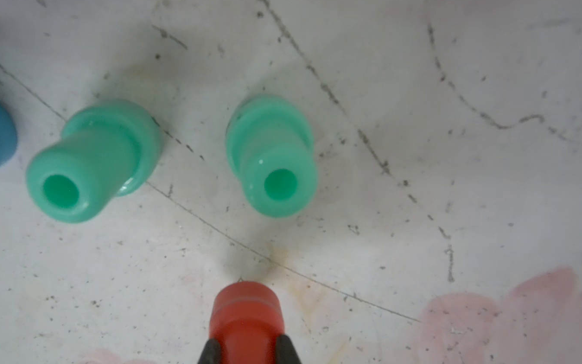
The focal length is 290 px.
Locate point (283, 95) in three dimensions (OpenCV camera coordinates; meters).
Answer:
(-0.003, -0.026, 0.096)

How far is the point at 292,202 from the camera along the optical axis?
0.068 m

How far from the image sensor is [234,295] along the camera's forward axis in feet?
0.320

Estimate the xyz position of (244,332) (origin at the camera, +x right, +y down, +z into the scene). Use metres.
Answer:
(-0.015, 0.042, 0.085)

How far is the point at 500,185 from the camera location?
124mm

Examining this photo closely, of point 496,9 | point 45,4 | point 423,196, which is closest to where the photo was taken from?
point 45,4

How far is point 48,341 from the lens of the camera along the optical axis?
0.388 feet

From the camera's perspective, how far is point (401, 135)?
109mm

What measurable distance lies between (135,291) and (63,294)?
0.032 m

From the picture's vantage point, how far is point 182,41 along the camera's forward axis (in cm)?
8.4

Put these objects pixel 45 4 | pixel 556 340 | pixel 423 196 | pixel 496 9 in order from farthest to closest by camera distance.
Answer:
pixel 556 340 > pixel 423 196 > pixel 496 9 > pixel 45 4

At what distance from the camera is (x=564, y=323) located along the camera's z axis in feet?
0.529

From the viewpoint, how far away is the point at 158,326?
12.4cm

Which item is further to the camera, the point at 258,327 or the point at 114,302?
the point at 114,302

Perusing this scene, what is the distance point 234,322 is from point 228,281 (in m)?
0.034

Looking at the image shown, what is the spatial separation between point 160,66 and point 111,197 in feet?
0.140

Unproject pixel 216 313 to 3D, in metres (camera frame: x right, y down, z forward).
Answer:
(-0.025, 0.041, 0.094)

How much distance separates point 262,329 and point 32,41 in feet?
0.350

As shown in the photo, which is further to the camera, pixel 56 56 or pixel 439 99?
pixel 439 99

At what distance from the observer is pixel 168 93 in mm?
88

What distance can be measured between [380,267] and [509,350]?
0.091m
